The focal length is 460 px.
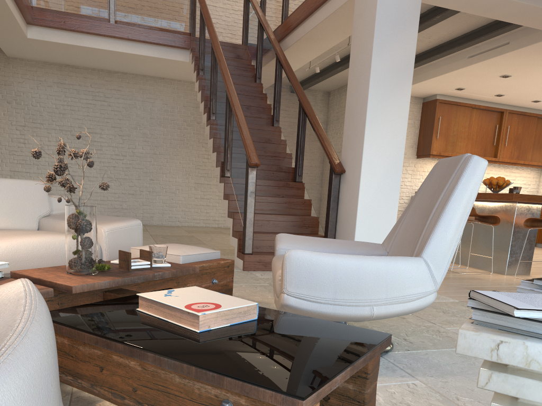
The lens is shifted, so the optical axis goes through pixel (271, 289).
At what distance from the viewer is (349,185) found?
180 inches

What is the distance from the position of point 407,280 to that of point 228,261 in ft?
3.60

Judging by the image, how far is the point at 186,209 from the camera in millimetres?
9645

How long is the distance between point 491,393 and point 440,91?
8.09 m

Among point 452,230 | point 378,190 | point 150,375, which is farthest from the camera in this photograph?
point 378,190

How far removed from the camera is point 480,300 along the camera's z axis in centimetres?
98

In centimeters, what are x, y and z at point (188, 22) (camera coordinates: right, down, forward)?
(-136, -441, 763)

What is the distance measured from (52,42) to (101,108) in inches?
65.6

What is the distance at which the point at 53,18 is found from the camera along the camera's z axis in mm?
6953

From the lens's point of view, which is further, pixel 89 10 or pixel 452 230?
pixel 89 10

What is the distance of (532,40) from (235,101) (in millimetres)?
3932

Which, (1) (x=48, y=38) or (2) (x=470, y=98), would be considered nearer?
(1) (x=48, y=38)

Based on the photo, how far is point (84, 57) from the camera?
7874 millimetres

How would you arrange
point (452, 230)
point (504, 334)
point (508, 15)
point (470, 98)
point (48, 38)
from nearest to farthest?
point (504, 334) < point (452, 230) < point (508, 15) < point (48, 38) < point (470, 98)

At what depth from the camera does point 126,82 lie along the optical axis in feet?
28.9

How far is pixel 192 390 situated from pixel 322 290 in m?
0.91

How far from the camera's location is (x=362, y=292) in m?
1.95

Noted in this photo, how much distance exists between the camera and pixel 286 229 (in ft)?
16.8

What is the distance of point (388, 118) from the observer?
4.32 meters

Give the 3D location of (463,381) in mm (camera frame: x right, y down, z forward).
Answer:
(847, 406, 2025)

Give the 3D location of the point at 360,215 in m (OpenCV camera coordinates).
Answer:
(0.86, -0.70, 4.44)

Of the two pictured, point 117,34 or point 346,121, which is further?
point 117,34

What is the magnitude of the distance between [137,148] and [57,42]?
91.5 inches
